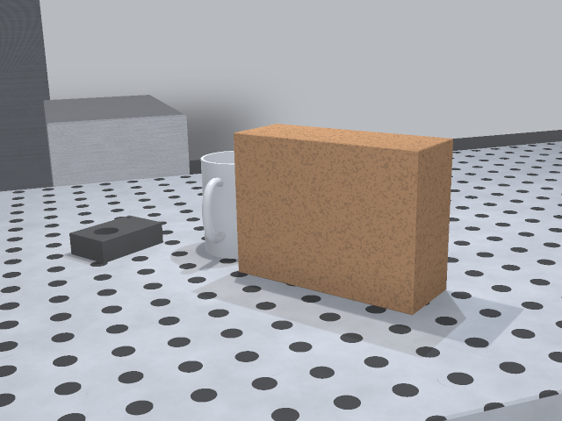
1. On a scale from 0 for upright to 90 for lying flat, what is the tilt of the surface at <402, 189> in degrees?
0
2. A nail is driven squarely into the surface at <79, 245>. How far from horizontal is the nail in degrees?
0
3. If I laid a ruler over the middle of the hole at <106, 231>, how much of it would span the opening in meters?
0.031
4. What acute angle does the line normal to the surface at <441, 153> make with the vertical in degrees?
90
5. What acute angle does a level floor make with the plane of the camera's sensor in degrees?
75
